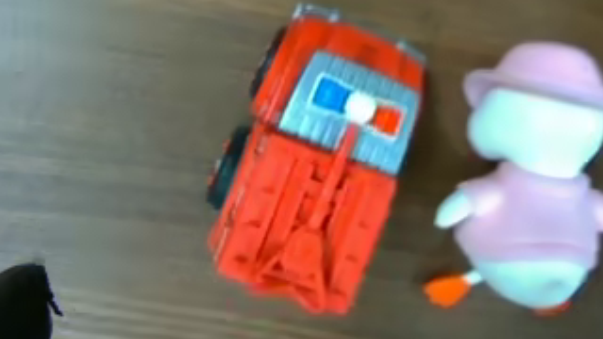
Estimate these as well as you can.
Query: To keep a tool well away from the boxy red truck, on which side of the smooth duckling should it wait, left or right in the image?
A) left
B) right
Result: B) right
Query: False or true: from the camera, it is false that the smooth duckling is right of the boxy red truck?
A) false
B) true
Result: A) false
